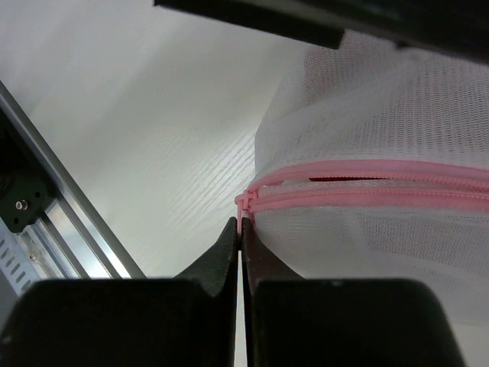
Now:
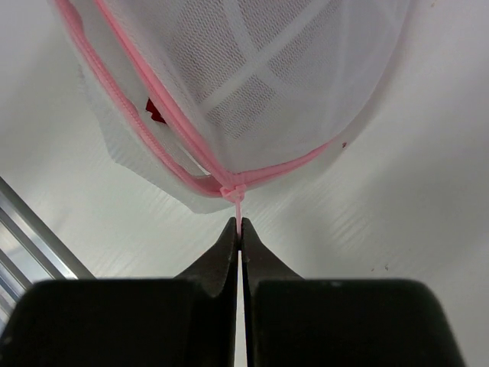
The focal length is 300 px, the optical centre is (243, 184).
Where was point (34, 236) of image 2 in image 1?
[89, 225]
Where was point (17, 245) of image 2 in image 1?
[73, 231]
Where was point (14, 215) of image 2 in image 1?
[75, 206]
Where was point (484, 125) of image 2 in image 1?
out of view
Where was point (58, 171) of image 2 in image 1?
[118, 171]
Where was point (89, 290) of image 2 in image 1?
on the gripper
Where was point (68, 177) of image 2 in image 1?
[126, 177]
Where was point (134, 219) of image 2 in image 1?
[179, 219]
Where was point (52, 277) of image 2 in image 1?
[100, 262]
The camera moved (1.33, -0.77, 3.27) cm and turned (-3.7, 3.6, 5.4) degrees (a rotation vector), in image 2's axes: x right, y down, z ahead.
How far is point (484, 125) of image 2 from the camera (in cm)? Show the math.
In image 1: out of view, so can't triangulate
Estimated depth ≈ 17.1 cm
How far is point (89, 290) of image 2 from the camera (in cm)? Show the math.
In image 1: it moves with the camera, so can't triangulate
Estimated depth ≈ 3.4 cm
